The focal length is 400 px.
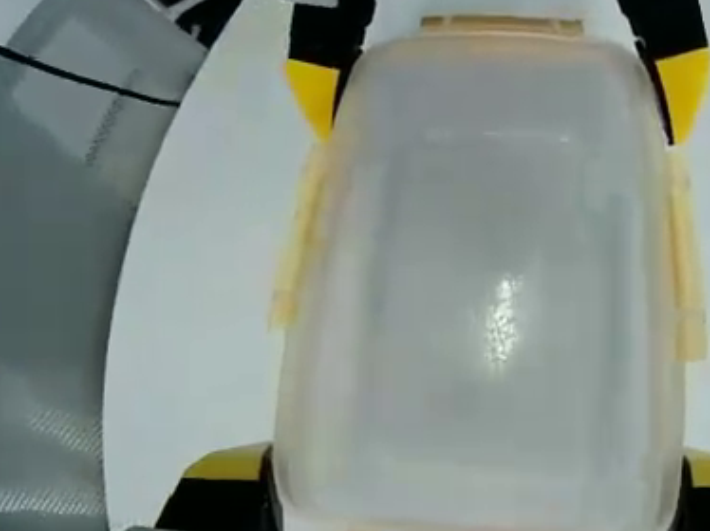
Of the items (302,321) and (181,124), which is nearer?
(302,321)

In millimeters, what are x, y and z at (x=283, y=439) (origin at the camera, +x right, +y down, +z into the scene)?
(-22, 47, 104)

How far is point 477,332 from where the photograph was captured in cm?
9.8

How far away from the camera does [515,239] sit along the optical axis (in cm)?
10.3

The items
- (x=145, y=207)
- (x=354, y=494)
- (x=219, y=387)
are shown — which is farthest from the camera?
(x=145, y=207)

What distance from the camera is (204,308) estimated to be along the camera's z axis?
217mm

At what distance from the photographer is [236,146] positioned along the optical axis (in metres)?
0.250

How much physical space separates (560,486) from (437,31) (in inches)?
6.04

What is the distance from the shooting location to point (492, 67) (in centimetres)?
12.1

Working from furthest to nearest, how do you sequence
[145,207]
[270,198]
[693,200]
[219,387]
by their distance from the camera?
1. [145,207]
2. [270,198]
3. [219,387]
4. [693,200]

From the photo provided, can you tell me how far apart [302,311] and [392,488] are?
53mm

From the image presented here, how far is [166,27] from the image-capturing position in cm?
28.8

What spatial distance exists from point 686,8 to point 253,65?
285 millimetres

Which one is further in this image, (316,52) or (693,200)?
(693,200)

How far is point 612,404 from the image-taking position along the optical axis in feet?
0.260

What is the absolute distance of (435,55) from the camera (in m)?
0.127

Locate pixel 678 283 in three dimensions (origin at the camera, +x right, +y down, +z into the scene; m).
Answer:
(0.086, 0.004, 0.082)

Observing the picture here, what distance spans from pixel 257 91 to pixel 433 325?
9.16 inches

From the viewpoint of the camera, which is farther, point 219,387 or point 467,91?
point 219,387

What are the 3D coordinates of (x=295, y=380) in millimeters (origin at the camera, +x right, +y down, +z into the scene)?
(-18, 31, 109)

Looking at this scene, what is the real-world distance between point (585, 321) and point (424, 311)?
0.140 feet

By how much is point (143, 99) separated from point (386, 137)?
0.919ft

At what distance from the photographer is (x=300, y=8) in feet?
0.366
